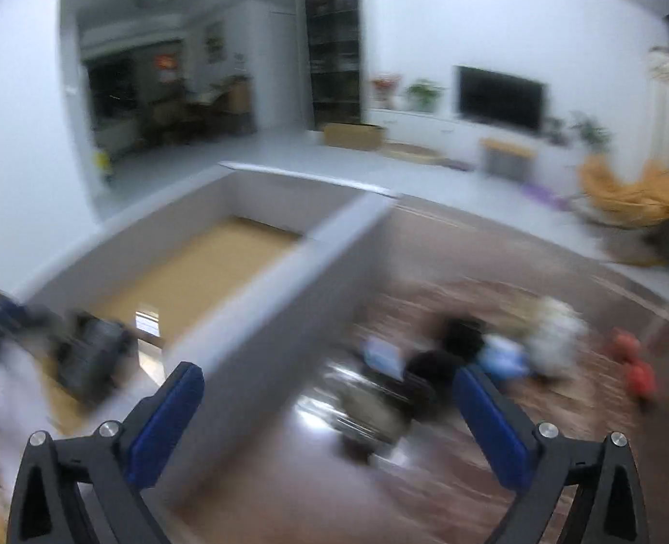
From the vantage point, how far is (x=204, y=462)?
175mm

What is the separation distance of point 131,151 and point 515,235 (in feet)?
17.289

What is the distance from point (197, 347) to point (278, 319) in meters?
0.066

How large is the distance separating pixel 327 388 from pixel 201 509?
0.477ft

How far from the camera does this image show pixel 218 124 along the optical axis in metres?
3.731

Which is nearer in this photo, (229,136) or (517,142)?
(517,142)

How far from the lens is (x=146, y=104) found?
11.559 ft

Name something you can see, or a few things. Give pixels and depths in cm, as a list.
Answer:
- table (418, 504): 15.1 cm

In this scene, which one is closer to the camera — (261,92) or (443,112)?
(443,112)

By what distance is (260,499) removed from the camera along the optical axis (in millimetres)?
157

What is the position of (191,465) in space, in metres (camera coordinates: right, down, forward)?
(-0.103, 0.141, 0.164)

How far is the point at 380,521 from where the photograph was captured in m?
0.143

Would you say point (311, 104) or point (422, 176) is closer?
point (422, 176)

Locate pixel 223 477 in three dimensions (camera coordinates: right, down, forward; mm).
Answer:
(-81, 151, 169)

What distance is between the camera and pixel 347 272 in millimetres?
282

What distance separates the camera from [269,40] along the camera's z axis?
3242 millimetres

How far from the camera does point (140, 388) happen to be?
13.4 centimetres

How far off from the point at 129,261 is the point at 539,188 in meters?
2.787
